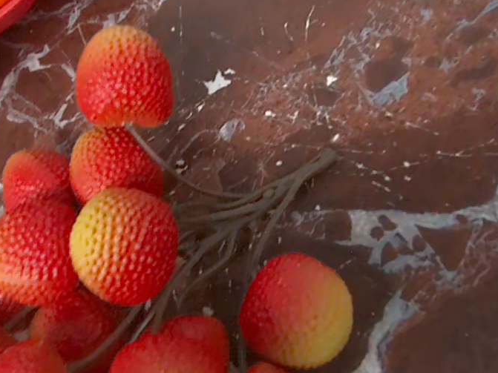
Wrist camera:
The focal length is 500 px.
When the wrist drifts left in the image from above the strawberry-like fruit at [295, 317], is it going away from or toward the strawberry at [122, 73]?
toward
Which of the strawberry-like fruit at [295, 317] or the strawberry at [122, 73] sits with a smaller gap to the image's upper border?
the strawberry
To shift the view from the strawberry-like fruit at [295, 317] toward the strawberry at [122, 73], should the camera pan right or left?
left
